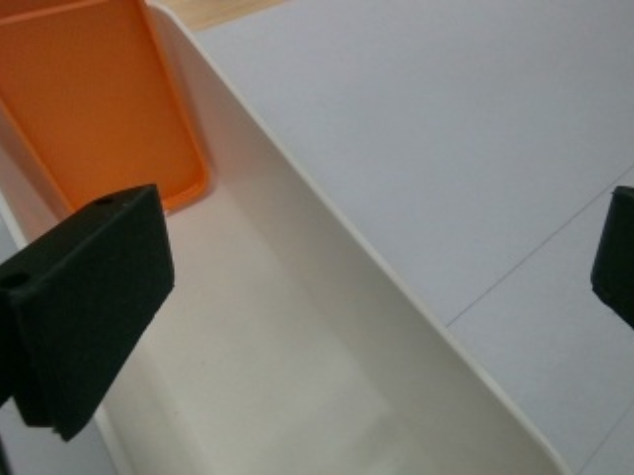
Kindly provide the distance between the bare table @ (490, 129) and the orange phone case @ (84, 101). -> 26.2 centimeters.
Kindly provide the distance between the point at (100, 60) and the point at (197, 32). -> 20.2 centimeters.
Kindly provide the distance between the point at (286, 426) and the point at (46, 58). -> 20.0 centimeters.
